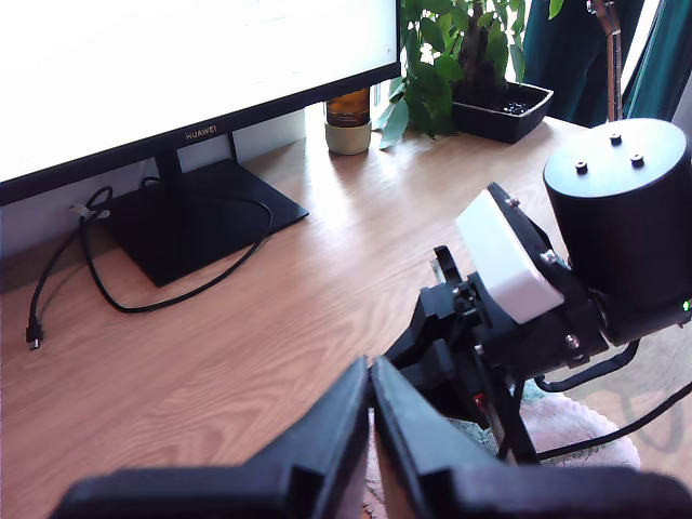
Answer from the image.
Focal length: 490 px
Between the surface at (x=449, y=347) and the surface at (x=100, y=67), the one that lies farther from the camera is the surface at (x=100, y=67).
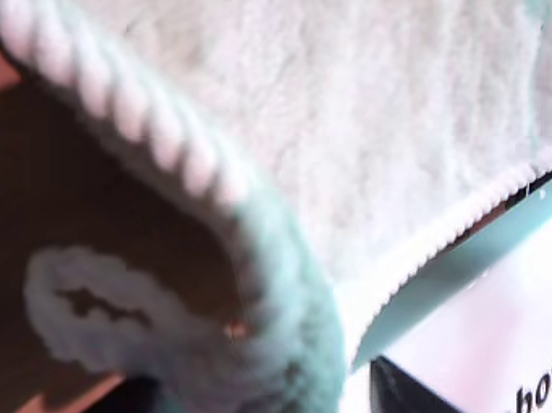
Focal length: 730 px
Between the surface at (x=104, y=243) and the surface at (x=298, y=59), the one that lies farther from the camera is the surface at (x=298, y=59).
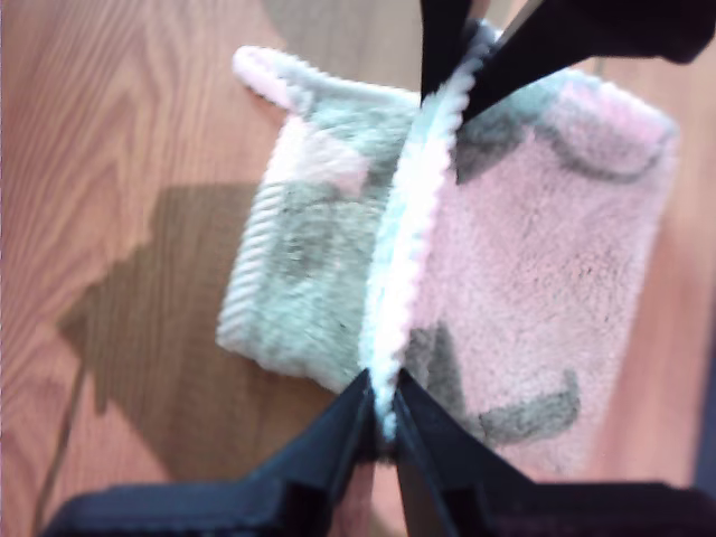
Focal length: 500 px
Between the surface at (x=552, y=131) and the surface at (x=276, y=39), the one that lies farther from the camera is the surface at (x=276, y=39).
